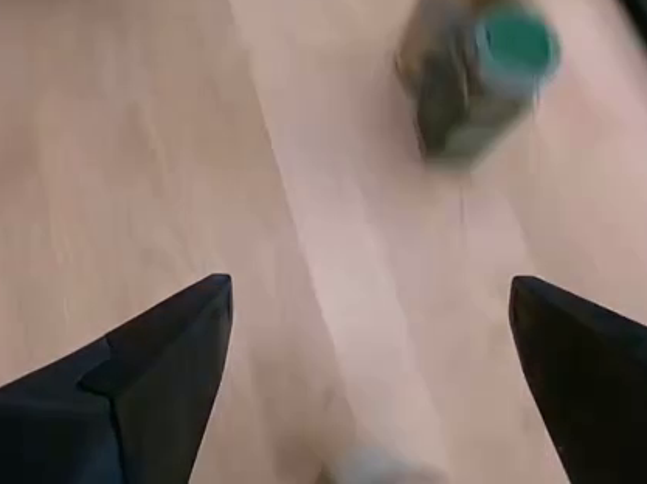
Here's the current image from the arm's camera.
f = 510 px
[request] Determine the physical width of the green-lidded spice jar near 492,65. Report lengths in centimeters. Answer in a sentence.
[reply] The green-lidded spice jar near 492,65 is approximately 6.4 cm in width.
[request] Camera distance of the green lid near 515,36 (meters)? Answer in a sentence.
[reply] The estimated depth of the green lid near 515,36 from the camera is 0.242 m.
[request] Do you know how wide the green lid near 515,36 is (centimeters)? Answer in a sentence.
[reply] A gripper closing on the green lid near 515,36 needs an opening of about 4.1 cm.
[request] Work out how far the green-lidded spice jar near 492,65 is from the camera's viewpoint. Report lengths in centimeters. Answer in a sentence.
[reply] Looking through the camera, the green-lidded spice jar near 492,65 is about 23.9 cm away.
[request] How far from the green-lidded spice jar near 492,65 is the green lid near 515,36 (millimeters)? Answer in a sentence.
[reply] The straight-line distance between the green lid near 515,36 and the green-lidded spice jar near 492,65 is 20 mm.
